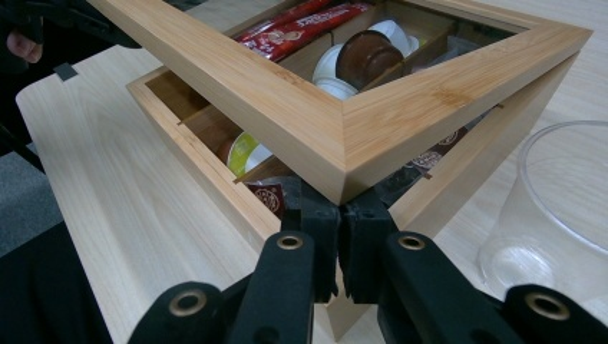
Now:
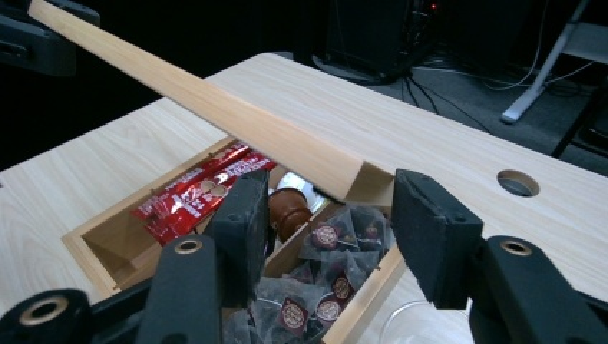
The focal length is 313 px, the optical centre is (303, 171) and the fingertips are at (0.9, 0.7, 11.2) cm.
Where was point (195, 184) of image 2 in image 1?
[263, 34]
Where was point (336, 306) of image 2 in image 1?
[437, 154]
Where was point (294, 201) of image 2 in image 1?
[378, 41]
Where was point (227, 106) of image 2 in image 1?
out of view
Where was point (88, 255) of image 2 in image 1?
[151, 98]
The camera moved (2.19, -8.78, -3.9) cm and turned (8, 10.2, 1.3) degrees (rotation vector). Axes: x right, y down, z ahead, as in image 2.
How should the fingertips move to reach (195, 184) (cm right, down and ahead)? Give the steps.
Match in image 1: (263, 34)
Lens distortion: small
Without the rotation = (263, 34) rotated by (-8, -10.2, -1.3) degrees = (205, 81)
Parallax in y = 81 - 184 = -103 px
Pixels from centre = 81 - 171 = -90 px
Depth = (focal length * move down - pixels from centre * move ahead) / parallax = (313 * (-8.78) - (-90) * (-3.9)) / (-103) = (-2748.14 - 351) / (-103) = -3099.14 / (-103) = 30.1 cm
Right of the camera = (x - centre x) * depth / focal length = (195 - 303) * 30.1 / 313 = -10.4 cm
Down from the camera = (y - centre y) * depth / focal length = (184 - 171) * 30.1 / 313 = 1.3 cm
Offset = (right, down, depth) - fingertips = (-10.4, 1.3, 30.1) - (0.9, 0.7, 11.2) = (-11.3, 0.6, 18.9) cm
Would closing now pinch that exact spot? no
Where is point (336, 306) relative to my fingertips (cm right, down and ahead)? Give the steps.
Match in image 1: (437, 154)
Lens distortion: small
Without the rotation = (437, 154) rotated by (-8, -10.2, -1.3) degrees = (375, 195)
Parallax in y = 195 - 306 = -111 px
Pixels from centre = 195 - 171 = 24 px
Depth = (focal length * move down - pixels from centre * move ahead) / parallax = (313 * (-8.78) - 24 * (-3.9)) / (-111) = (-2748.14 - (-93.6)) / (-111) = -2654.54 / (-111) = 23.9 cm
Right of the camera = (x - centre x) * depth / focal length = (336 - 303) * 23.9 / 313 = 2.5 cm
Down from the camera = (y - centre y) * depth / focal length = (306 - 171) * 23.9 / 313 = 10.3 cm
Offset = (right, down, depth) - fingertips = (2.5, 10.3, 23.9) - (0.9, 0.7, 11.2) = (1.6, 9.6, 12.7) cm
Would closing now pinch that exact spot? no
